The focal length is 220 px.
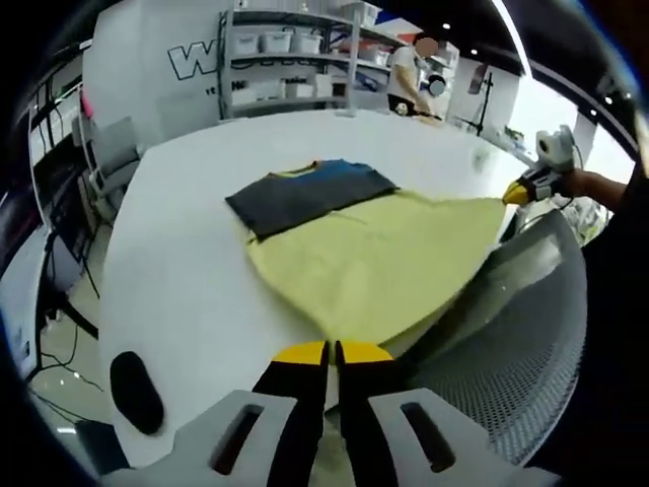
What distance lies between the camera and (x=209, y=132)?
0.80m

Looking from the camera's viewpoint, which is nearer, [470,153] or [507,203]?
[507,203]

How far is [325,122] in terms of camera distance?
35.45 inches

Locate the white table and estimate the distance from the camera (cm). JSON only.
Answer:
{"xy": [183, 273], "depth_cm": 25.6}

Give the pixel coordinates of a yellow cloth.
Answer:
(380,268)

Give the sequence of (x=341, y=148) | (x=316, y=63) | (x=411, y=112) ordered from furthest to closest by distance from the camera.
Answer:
(x=316, y=63) → (x=411, y=112) → (x=341, y=148)

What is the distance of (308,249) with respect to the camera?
27.8 centimetres

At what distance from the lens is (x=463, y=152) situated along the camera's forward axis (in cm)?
83.1

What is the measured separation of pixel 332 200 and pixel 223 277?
0.22m

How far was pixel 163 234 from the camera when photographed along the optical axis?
30.6cm

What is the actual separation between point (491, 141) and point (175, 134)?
4.28 meters

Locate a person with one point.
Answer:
[415, 66]

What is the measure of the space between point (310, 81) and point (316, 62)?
588mm

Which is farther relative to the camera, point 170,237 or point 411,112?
point 411,112

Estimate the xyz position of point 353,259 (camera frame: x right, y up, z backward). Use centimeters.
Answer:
(3.0, -1.9, -26.4)

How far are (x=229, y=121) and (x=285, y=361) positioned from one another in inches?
65.79

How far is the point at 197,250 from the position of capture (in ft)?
0.95

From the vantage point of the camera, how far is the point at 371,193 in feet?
1.28

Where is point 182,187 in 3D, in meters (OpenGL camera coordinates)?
(-0.357, 0.137, -0.424)

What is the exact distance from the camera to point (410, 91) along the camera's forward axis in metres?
1.39
